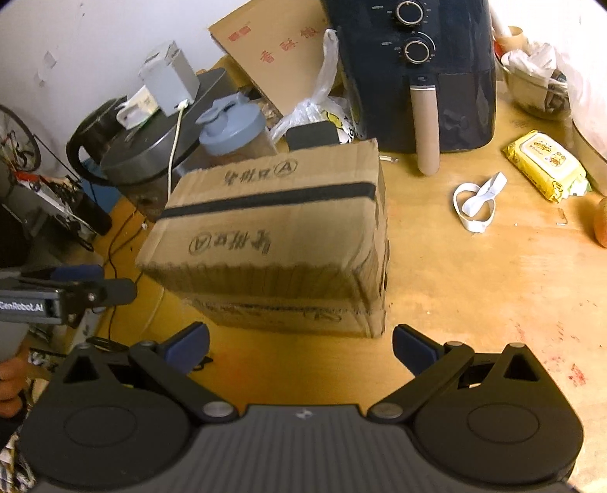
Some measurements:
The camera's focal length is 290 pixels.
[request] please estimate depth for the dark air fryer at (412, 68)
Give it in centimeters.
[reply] Approx. 29.9 cm.
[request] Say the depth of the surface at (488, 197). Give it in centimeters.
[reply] Approx. 32.0 cm.
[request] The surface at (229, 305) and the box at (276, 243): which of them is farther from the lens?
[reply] The surface at (229, 305).
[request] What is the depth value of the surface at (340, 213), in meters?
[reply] Approx. 0.201 m.
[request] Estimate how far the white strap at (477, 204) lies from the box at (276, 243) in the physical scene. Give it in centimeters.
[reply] Approx. 27.9 cm.
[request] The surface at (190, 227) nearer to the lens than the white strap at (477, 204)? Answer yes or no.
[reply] Yes.
